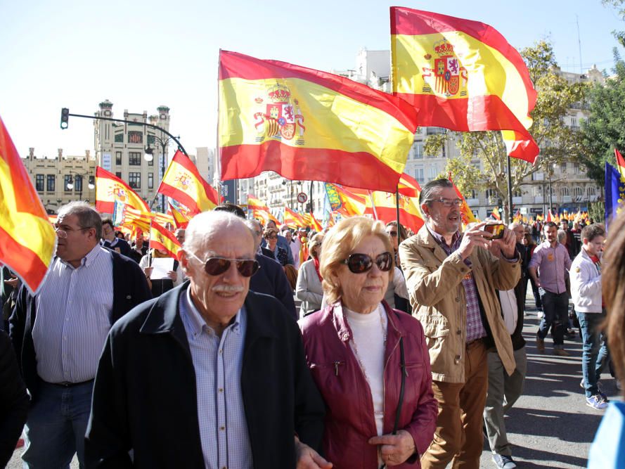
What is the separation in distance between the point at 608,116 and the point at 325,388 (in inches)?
1289

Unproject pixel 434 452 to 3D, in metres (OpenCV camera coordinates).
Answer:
(0.78, 1.40, 3.57)

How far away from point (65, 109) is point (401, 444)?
19880 millimetres

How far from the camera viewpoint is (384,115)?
561cm

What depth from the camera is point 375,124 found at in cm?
561

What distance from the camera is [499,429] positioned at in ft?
14.7

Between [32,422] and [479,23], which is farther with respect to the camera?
[479,23]

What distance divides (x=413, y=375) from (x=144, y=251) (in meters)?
12.4

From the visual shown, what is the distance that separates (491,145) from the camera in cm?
3115

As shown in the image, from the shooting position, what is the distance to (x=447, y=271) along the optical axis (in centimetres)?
344

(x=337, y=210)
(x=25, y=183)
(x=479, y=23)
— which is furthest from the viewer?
(x=337, y=210)

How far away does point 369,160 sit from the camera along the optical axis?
5580 mm

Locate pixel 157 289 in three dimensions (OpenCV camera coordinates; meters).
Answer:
(-2.17, 0.77, 7.86)

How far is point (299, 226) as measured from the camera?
2453cm

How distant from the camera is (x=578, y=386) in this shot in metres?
6.85

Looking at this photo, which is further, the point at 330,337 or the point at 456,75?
the point at 456,75

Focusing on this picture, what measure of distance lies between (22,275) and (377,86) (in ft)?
252

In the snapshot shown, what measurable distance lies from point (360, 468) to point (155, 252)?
675cm

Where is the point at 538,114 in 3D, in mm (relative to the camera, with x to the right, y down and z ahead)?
(11472, -6057, 28014)

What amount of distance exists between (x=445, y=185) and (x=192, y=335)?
2365 mm

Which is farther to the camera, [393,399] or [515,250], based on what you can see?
[515,250]

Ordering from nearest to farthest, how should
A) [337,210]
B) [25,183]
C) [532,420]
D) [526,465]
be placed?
[25,183] < [526,465] < [532,420] < [337,210]

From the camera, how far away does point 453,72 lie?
660 cm
